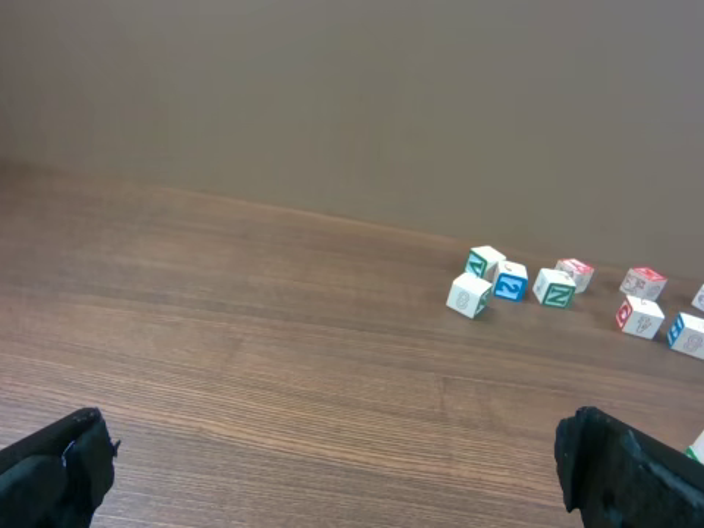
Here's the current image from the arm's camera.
### distance camera the point at (489, 434)
Reply in plain English.
The camera sees the point at (489, 434) at a depth of 339 mm.

### I need to know which is nearer the camera, the point at (204, 434) or the point at (330, 59). Reply in plain English.
Looking at the point at (204, 434) and the point at (330, 59), the camera sits closer to the point at (204, 434).

### I'd like the distance from the camera to the point at (348, 148). Reply in plain English.
From the look of it, the point at (348, 148) is 594 mm from the camera.

### Say whether the point at (147, 307) is located less than 300 mm from the camera that shot this.
No.

### What's the straight distance from the point at (330, 59) over to the point at (348, 148)? Reply in plain English.
A string stretched from the point at (330, 59) to the point at (348, 148) would measure 106 mm.

### i need the depth for the point at (0, 65)
Reply in plain English.
In camera coordinates, the point at (0, 65) has a depth of 576 mm.

### Distance of the point at (31, 291) from the lens? Reply in plain English.
Seen from the camera, the point at (31, 291) lies at a depth of 393 mm.

### The point at (489, 434) and the point at (204, 434): distance? Reply in plain English.
The distance separating the point at (489, 434) and the point at (204, 434) is roughly 195 mm.

